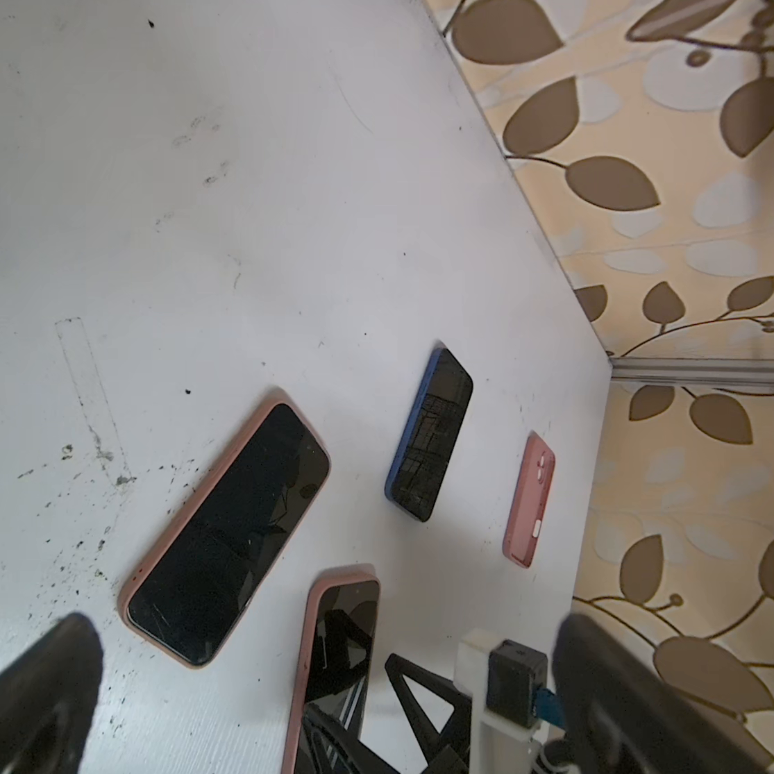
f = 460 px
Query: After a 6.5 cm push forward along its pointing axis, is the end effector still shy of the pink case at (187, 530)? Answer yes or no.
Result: yes
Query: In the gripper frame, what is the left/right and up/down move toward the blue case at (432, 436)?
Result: Move 10.2 cm right and 15.5 cm down.
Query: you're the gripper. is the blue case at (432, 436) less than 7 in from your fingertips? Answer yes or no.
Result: no
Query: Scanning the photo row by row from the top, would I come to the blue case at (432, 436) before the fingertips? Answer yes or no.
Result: Yes.
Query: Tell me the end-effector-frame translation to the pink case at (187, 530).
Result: Go 7.9 cm left, 10.5 cm down and 14.0 cm forward.
